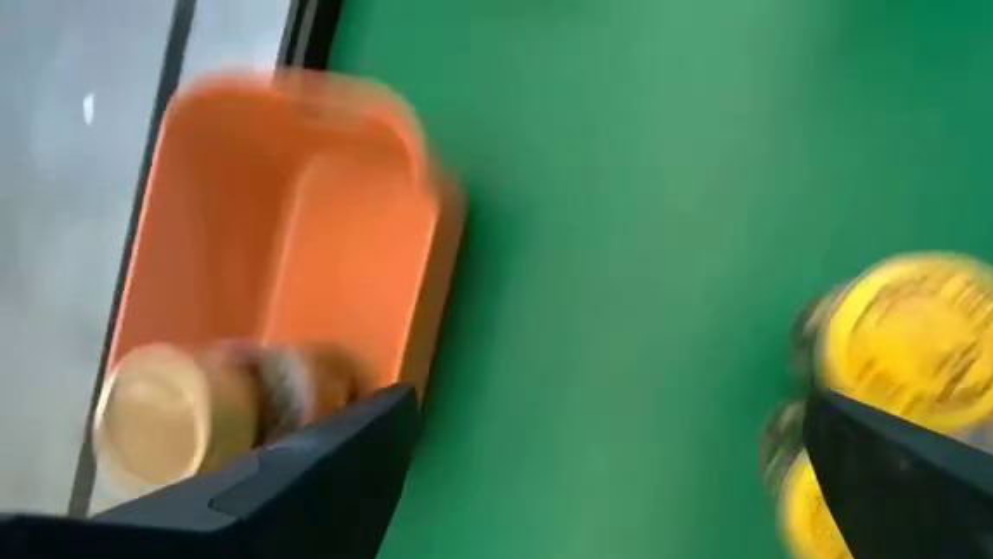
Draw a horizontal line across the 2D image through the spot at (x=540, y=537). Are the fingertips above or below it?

Above

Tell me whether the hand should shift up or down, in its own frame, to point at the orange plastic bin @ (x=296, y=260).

down

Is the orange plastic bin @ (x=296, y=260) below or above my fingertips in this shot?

Above

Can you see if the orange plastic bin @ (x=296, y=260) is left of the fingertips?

Yes

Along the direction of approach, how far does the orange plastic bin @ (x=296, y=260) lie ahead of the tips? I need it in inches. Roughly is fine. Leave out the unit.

9

